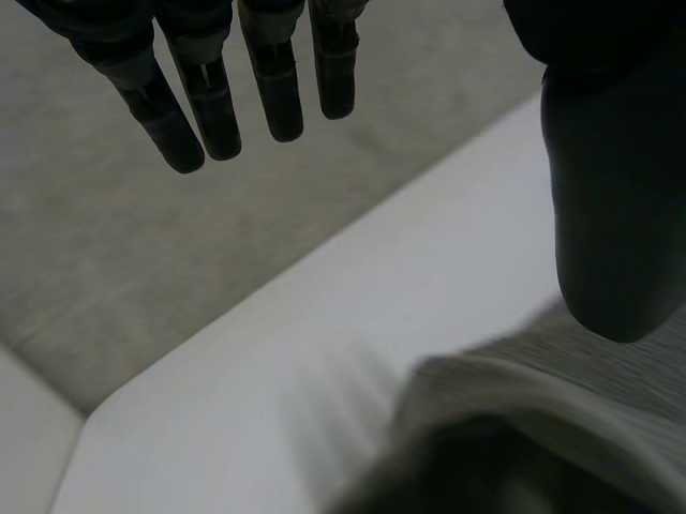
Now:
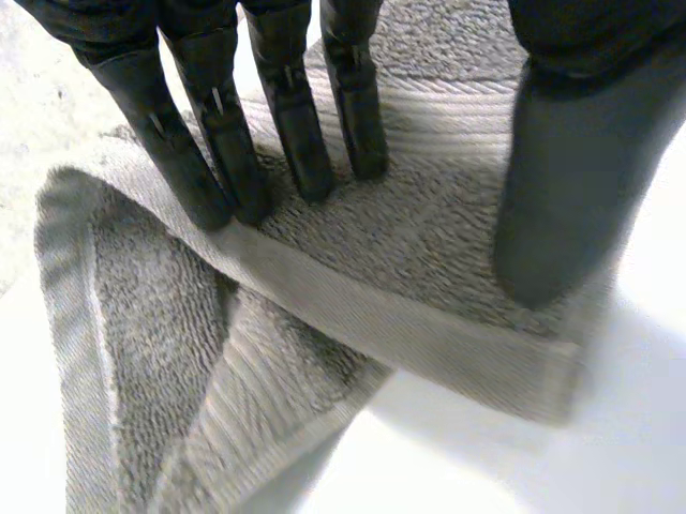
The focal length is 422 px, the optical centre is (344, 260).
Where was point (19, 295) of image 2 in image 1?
[156, 379]
